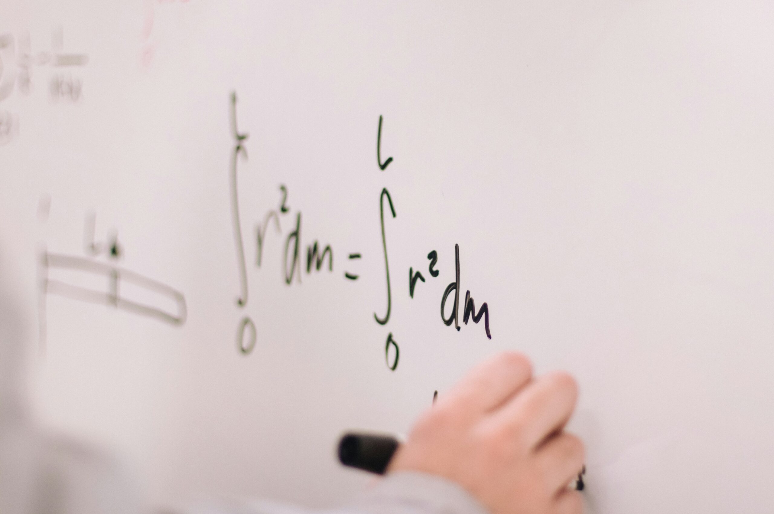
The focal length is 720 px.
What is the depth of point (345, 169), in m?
0.53
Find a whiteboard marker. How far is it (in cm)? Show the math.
Position in the image: (368, 451)
Opposite edges: (338, 450), (395, 451)
Apparent size = √((395 − 338)² + (451 − 450)²) = 57 px
Real size ≈ 3.2 cm
Distance from the camera = focal length × real size / apparent size = 720 × 3.2 / 57 = 40.4 cm
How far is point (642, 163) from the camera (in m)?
0.43
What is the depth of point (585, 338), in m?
0.45
